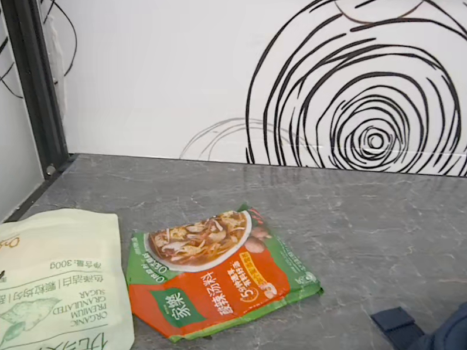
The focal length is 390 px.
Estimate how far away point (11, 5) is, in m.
0.467
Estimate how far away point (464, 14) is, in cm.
43.2
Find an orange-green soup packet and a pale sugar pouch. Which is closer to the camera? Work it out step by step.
Orange-green soup packet: at (214, 272), depth ≈ 32.2 cm
Pale sugar pouch: at (34, 328), depth ≈ 27.7 cm
Depths: 27.7 < 32.2
Closer: pale sugar pouch
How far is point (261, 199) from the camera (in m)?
0.425
